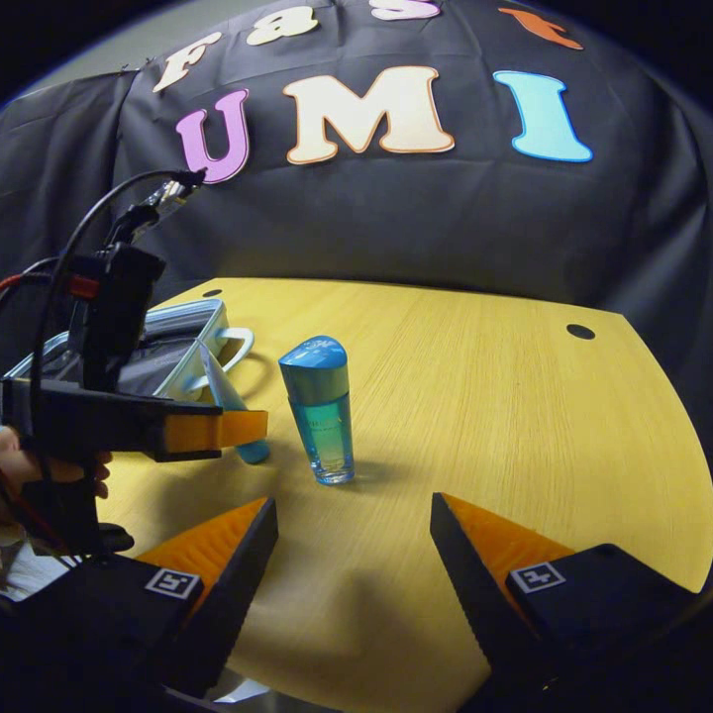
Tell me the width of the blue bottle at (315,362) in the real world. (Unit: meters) That'd be about 0.040 meters.
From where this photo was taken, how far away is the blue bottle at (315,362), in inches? 7.5 inches from the camera.
